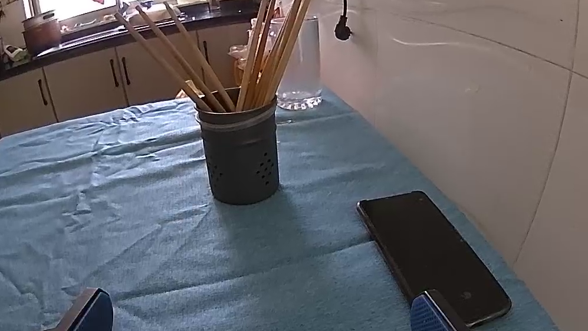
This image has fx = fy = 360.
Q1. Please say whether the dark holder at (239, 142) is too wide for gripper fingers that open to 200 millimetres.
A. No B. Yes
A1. A

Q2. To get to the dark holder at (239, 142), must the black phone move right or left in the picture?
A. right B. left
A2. B

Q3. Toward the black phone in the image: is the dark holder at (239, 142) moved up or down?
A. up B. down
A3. B

